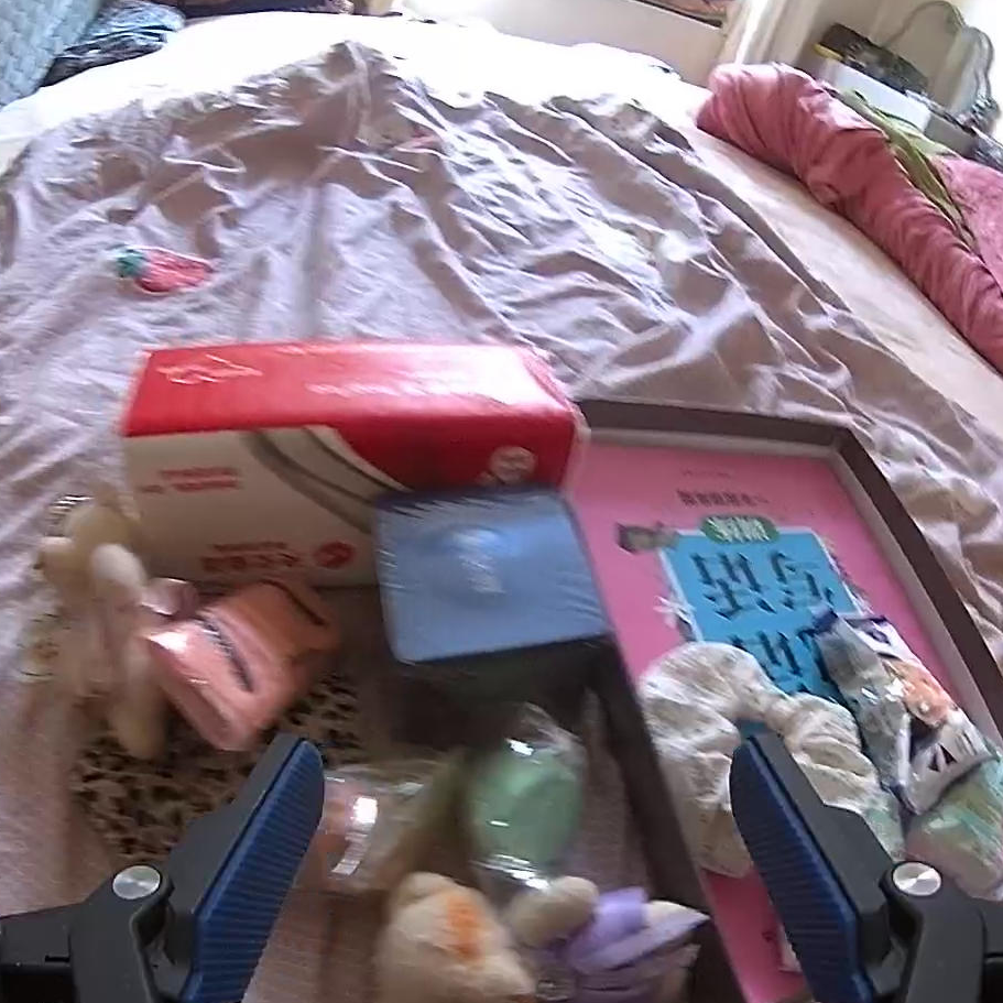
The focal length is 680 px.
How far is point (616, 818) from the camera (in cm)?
24.7
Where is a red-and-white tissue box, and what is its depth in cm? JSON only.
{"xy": [260, 454], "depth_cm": 22.5}
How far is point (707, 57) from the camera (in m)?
2.41
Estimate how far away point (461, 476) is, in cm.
25.8
